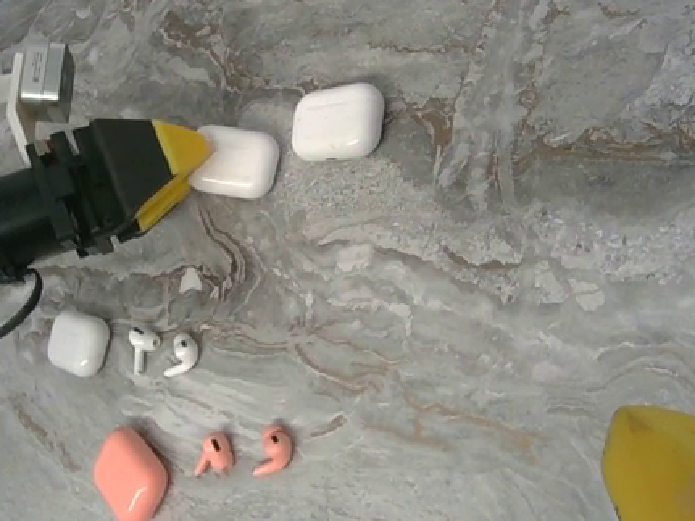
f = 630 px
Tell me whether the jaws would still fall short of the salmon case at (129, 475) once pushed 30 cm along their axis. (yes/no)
no

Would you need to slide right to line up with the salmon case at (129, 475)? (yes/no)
no

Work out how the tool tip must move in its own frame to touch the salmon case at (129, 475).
left 10.0 cm, then down 24.8 cm, then forward 21.3 cm

